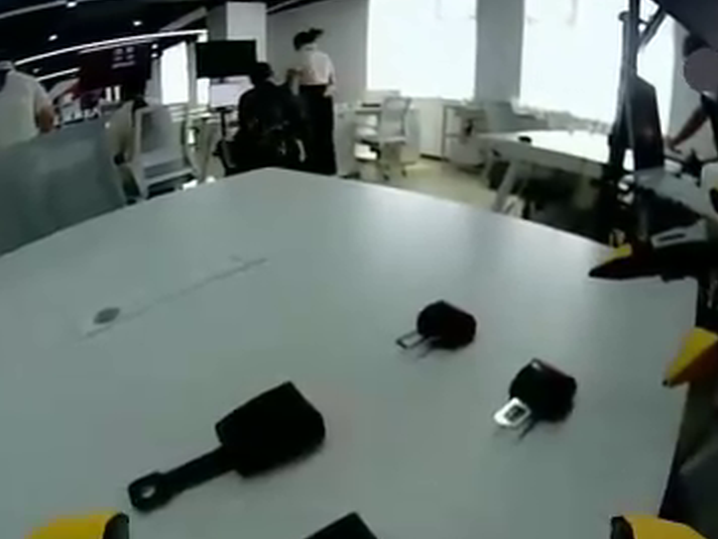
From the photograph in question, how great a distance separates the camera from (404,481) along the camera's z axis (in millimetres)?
266

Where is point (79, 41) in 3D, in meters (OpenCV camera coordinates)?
(-4.471, -3.811, 5.097)

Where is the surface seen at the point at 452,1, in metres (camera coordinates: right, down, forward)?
(1.087, -3.240, 4.305)

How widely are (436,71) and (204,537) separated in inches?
208.73

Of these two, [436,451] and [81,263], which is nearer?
[436,451]

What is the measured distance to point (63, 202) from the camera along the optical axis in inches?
35.29

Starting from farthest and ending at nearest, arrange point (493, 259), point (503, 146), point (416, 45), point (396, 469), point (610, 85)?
1. point (416, 45)
2. point (610, 85)
3. point (503, 146)
4. point (493, 259)
5. point (396, 469)

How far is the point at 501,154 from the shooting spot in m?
2.08

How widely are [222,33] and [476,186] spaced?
433.1 cm

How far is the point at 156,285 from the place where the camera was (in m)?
0.54

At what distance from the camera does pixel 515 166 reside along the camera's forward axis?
2085mm

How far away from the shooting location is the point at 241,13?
534.3 cm

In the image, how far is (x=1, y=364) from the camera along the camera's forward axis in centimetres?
37.1

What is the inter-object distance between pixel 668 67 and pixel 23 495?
478.5cm

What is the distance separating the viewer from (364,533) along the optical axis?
0.20 metres

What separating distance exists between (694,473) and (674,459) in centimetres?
2.8

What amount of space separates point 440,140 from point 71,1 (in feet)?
16.77

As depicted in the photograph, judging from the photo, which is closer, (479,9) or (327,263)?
(327,263)

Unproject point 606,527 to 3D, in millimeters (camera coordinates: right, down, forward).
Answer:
(166, 168, 212)

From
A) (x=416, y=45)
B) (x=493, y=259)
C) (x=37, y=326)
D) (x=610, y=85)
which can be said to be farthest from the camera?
(x=416, y=45)

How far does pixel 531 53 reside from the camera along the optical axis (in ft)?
13.04

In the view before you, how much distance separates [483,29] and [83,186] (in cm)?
465.7

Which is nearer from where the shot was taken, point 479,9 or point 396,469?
point 396,469
